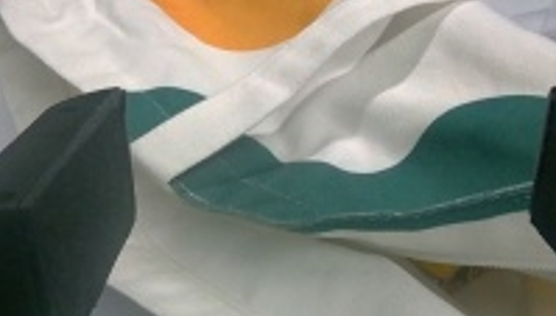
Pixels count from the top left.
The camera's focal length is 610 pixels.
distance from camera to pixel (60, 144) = 8.4 cm
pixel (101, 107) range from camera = 9.6 cm
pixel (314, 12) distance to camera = 29.8 cm
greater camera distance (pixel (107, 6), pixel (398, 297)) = pixel (107, 6)
